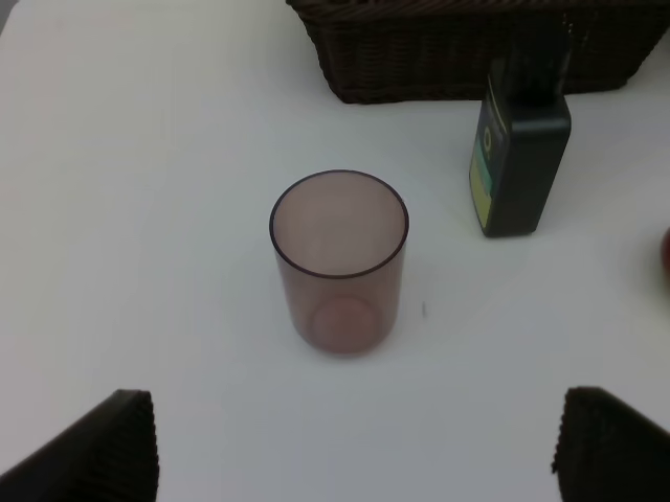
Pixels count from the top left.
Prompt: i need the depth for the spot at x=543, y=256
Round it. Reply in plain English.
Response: In camera coordinates, the spot at x=543, y=256 has a depth of 44 cm.

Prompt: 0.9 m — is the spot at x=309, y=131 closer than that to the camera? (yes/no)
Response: yes

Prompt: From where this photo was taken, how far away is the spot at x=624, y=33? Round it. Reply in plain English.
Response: Measured from the camera, the spot at x=624, y=33 is 48 cm away.

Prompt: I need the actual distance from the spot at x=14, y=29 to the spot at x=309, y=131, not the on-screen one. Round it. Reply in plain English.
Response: distance from the spot at x=14, y=29 to the spot at x=309, y=131 is roughly 29 cm

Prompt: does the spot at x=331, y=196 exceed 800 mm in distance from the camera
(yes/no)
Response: no

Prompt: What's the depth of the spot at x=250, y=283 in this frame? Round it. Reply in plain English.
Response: Along the camera's viewing axis, the spot at x=250, y=283 is 42 cm out.

